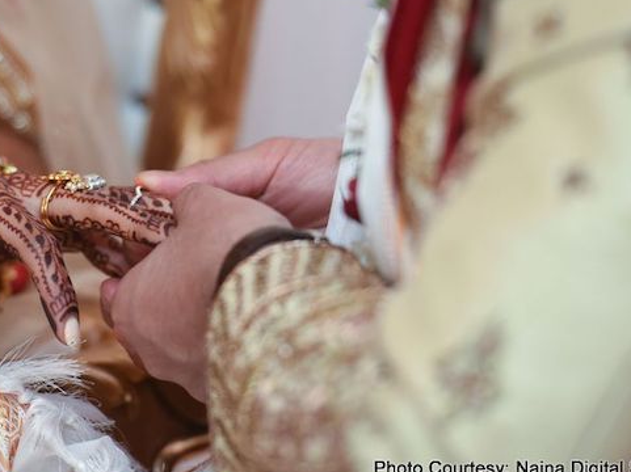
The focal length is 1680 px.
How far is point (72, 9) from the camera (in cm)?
102.4
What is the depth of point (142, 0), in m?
1.158
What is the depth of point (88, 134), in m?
0.994
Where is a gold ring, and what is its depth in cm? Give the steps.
Location: (70, 186)
Opposite edges: (40, 210), (97, 175)
Span in the image = √((97 − 40)² + (210 − 175)²) = 67 px
Actual span ≈ 3.1 cm
Depth = focal length × actual span / span in the image = 1680 × 3.1 / 67 = 77.7 cm
